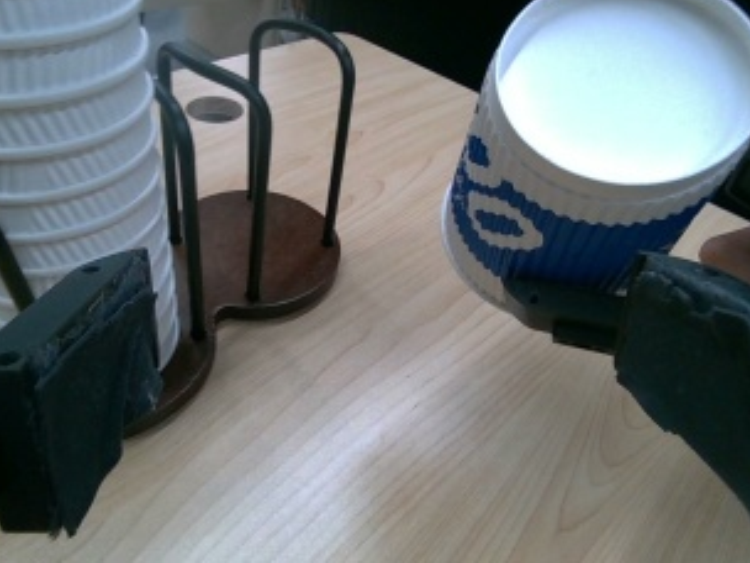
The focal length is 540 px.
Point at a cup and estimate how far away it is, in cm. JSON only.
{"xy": [627, 85], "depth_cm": 13.1}
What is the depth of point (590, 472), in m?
0.248
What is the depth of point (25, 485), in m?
0.067
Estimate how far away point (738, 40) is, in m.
0.124
